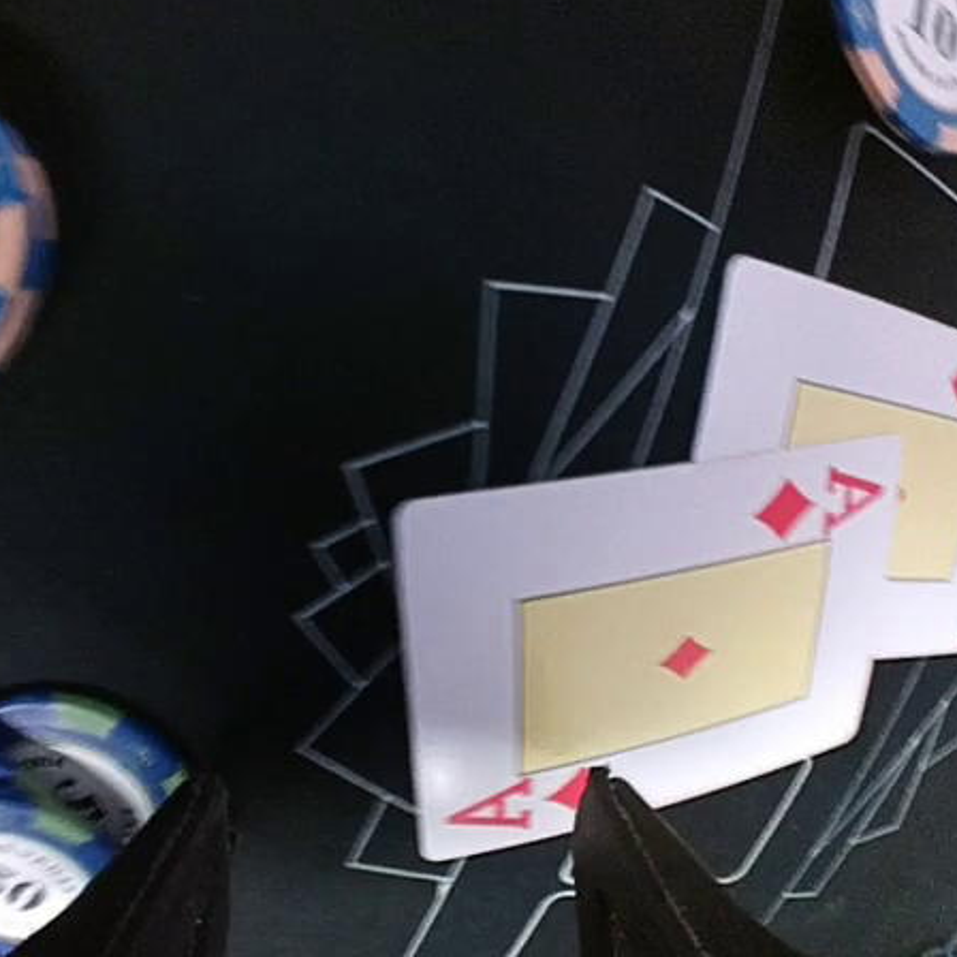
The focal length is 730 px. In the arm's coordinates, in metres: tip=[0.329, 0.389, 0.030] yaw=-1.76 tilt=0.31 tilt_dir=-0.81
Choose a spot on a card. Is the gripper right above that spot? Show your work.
Card: at (661, 624)
Spot straight below the gripper: (393, 781)
Offset right in the picture ≈ 0.041 m
Offset up in the picture ≈ 0.022 m
Picture right, in the arm's axes = (cos(yaw), sin(yaw)) = (cos(-1.76), sin(-1.76)) = (-0.188, -0.982)
Picture up, in the arm's axes = (-sin(yaw), cos(yaw)) = (0.982, -0.188)
Move = offset right * picture right + offset up * picture up = 0.041 * (-0.188, -0.982) + 0.022 * (0.982, -0.188) = (0.014, -0.044) m
New position = tip + move = (0.329, 0.389) + (0.014, -0.044) = (0.343, 0.345) m
Length of the move = sqrt(0.014^2 + (-0.044)^2) = 0.046 m
Lined up (within 0.02 m)? 0.046 >= 0.02, so no
